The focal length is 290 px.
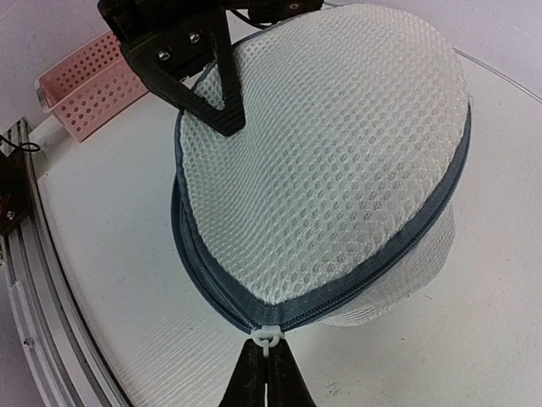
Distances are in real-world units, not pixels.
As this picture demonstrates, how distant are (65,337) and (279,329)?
0.27 m

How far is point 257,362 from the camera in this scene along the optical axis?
0.08 m

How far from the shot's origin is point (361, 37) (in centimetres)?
10.8

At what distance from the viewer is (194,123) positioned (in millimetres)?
157

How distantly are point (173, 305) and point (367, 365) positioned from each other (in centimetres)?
17.5

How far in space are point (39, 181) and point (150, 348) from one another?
1.113ft

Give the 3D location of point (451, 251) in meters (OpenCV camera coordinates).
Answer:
(0.176, 0.044, 0.234)

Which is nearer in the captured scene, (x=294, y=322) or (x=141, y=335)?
(x=294, y=322)

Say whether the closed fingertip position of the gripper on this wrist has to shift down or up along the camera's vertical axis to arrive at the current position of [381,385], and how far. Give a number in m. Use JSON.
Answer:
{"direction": "down", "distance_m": 0.091}

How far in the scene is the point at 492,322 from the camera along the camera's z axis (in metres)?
0.19

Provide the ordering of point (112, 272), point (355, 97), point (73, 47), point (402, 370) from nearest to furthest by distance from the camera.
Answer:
point (355, 97)
point (402, 370)
point (112, 272)
point (73, 47)

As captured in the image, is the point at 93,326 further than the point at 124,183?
No

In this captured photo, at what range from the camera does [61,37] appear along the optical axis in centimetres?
40.9

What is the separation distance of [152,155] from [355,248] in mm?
330

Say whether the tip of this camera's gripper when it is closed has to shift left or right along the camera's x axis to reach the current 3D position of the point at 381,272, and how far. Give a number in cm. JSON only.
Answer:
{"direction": "right", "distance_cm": 3.3}

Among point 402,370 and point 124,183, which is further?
point 124,183

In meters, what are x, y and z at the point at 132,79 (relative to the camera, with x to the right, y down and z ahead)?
(-0.213, -0.200, 0.404)

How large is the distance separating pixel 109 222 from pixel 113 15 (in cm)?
24.1

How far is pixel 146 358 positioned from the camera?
0.22 metres

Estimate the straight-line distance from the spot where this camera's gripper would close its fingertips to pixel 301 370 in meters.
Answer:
0.14

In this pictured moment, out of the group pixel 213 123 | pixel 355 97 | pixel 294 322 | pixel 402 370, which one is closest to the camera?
pixel 294 322

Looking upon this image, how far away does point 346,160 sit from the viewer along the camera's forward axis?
93mm

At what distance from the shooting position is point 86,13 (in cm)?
41.3

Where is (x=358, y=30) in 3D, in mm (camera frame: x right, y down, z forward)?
(41, -77, 109)

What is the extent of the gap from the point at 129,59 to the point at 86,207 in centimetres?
25.3

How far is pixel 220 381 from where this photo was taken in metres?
0.20

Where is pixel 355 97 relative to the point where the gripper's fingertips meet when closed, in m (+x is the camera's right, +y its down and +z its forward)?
(0.033, -0.091, 0.006)
